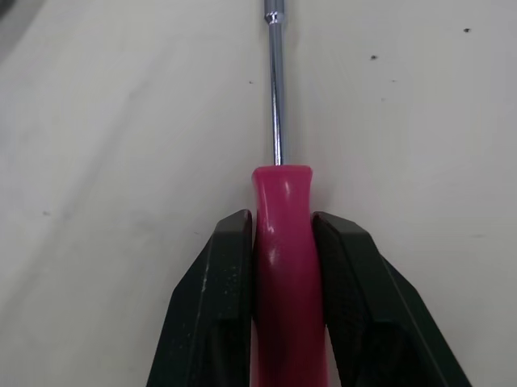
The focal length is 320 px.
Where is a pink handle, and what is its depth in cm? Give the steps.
Pixel: (289, 322)
Opposite edges: (257, 276), (319, 275)
Apparent size = sqrt((319 - 257)**2 + (276 - 275)**2) = 62 px
Physical size ~ 1.6 cm
Depth = focal length * physical size / apparent size = 320 * 1.6 / 62 = 8.3 cm
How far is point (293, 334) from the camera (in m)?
0.08
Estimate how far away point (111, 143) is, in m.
0.12
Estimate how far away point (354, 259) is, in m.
0.07
